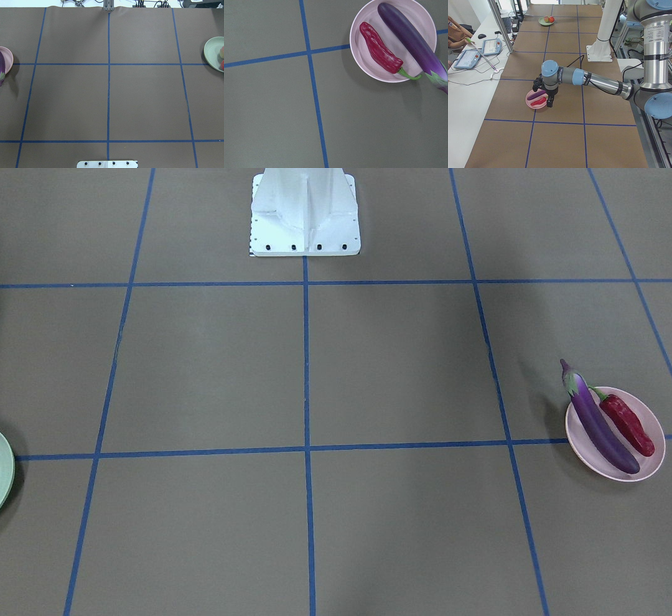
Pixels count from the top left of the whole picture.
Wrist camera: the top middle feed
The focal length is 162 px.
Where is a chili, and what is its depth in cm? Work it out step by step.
Position in the image: (379, 48)
Opposite edges: (359, 29), (408, 78)
Size in the image = √((408 − 359)² + (78 − 29)²) = 69 px
True size ≈ 15.5 cm
Distance from the camera = focal length × true size ÷ size in the image = 162 × 15.5 ÷ 69 = 36.4 cm
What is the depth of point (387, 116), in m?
0.403
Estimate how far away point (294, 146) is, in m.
0.406
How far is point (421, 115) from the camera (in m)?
0.402
